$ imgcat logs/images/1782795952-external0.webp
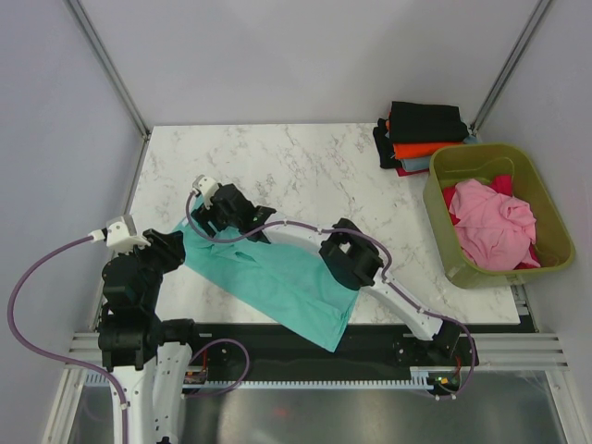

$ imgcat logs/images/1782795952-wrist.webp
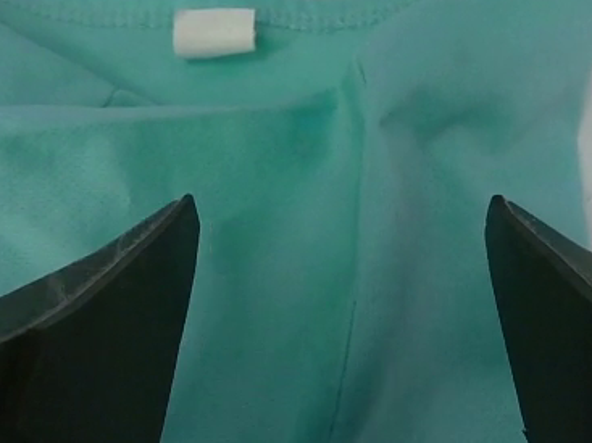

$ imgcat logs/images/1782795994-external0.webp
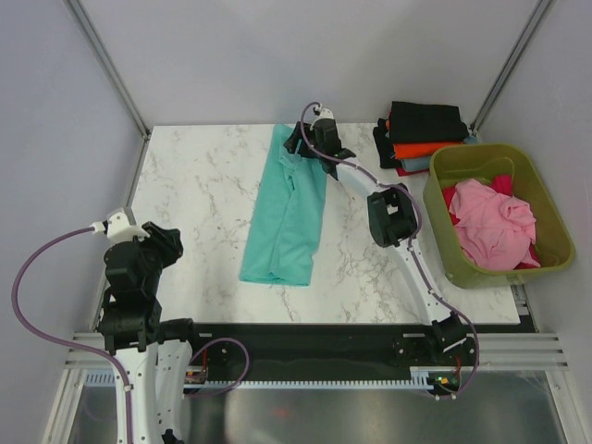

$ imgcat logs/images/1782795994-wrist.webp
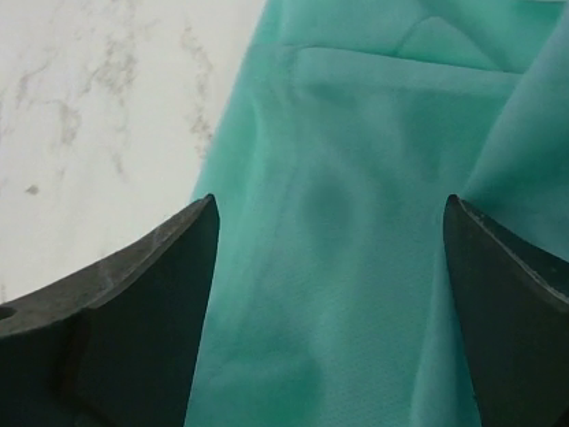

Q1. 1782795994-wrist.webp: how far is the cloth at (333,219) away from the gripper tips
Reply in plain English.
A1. I'd put it at 1.3cm.

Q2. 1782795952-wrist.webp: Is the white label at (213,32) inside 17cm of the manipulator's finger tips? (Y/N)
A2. Y

